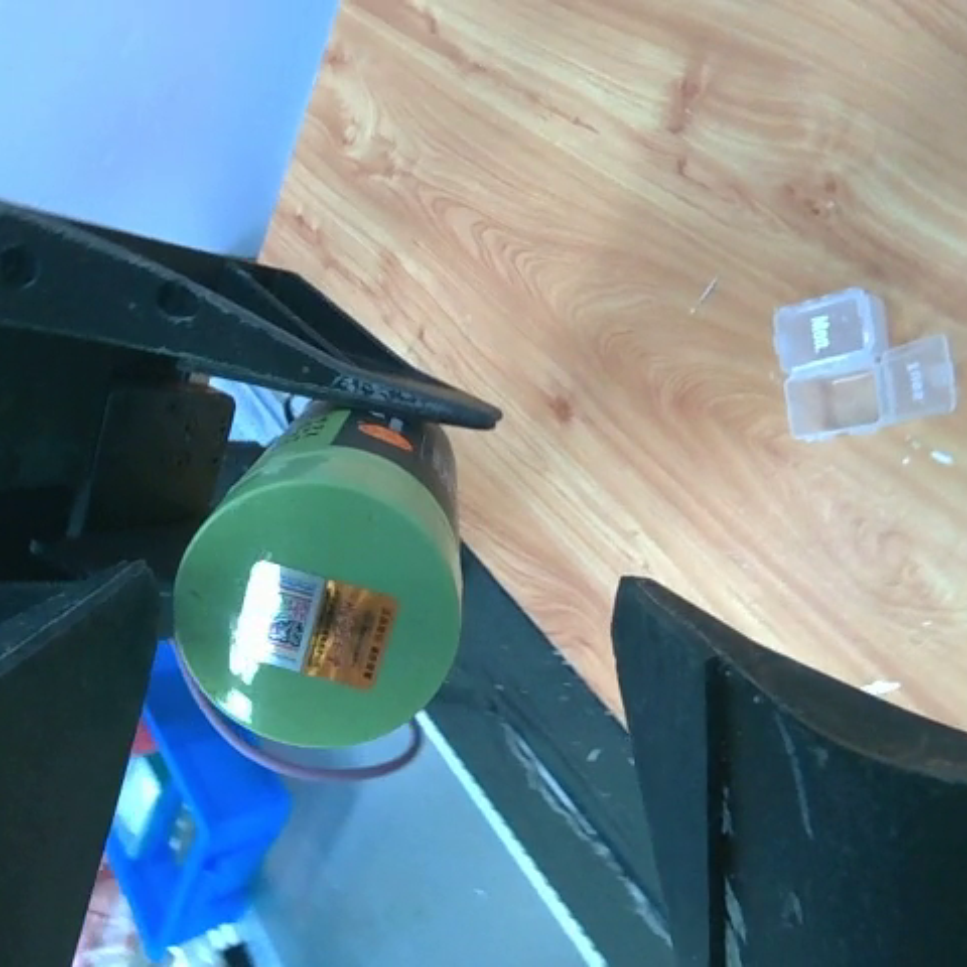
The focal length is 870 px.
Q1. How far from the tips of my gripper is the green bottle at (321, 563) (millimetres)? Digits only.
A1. 11

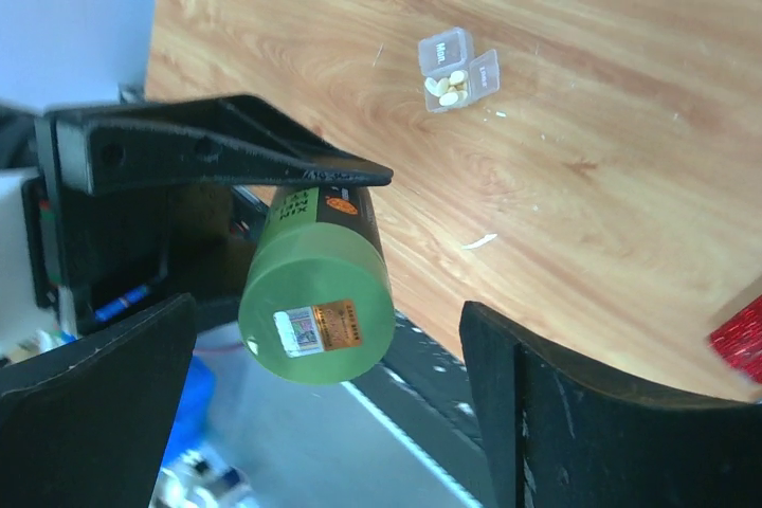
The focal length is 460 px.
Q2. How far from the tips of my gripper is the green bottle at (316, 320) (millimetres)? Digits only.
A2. 11

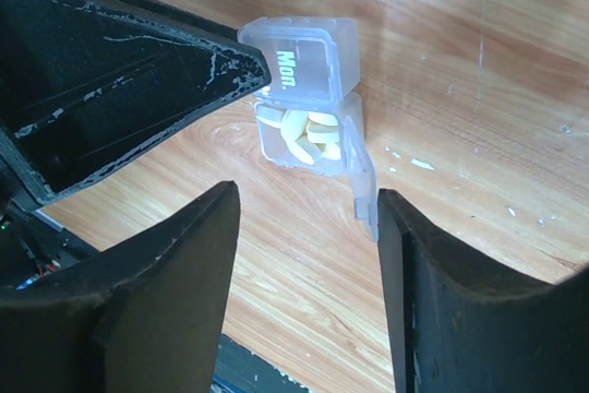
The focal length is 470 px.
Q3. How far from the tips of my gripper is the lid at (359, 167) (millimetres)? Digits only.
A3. 50

